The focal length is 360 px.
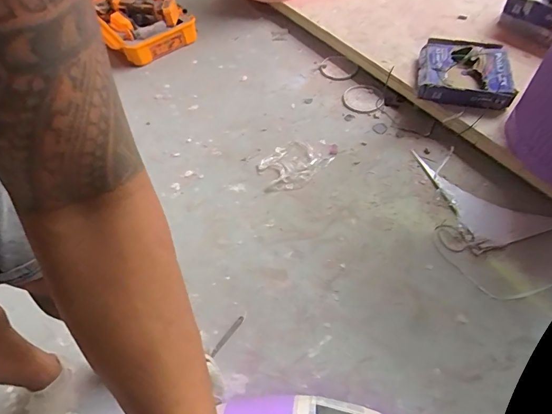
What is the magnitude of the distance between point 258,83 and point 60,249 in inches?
52.57

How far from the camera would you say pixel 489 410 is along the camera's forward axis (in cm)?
76.4

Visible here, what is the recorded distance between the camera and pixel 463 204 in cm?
106.5

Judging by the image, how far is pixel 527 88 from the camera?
1114 millimetres

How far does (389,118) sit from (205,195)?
67.7cm

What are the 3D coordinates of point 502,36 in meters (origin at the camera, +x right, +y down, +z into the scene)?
(0.868, -0.653, 1.383)

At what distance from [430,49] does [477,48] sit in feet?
0.50

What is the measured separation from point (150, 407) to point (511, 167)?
1.17 metres

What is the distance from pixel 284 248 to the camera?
1008mm

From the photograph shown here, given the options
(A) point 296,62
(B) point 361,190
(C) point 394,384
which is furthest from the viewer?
(A) point 296,62

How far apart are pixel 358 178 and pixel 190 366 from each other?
3.140 feet

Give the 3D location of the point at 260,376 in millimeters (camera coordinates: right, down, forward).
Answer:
(-37, 396, 844)

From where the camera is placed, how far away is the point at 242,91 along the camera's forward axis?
1452 millimetres

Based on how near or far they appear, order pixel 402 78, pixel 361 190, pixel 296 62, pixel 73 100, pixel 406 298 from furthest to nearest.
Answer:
pixel 296 62 → pixel 402 78 → pixel 361 190 → pixel 406 298 → pixel 73 100

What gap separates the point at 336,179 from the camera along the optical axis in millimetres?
1153

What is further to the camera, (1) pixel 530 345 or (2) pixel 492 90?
(2) pixel 492 90

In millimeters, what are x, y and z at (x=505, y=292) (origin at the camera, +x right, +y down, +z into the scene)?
(579, 215, 909)

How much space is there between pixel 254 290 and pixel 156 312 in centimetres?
71.7

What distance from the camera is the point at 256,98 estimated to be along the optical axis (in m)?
1.42

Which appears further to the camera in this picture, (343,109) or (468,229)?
(343,109)

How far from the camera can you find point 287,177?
1.16 m

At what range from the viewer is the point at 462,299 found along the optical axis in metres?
0.92

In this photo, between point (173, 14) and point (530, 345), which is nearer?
point (530, 345)
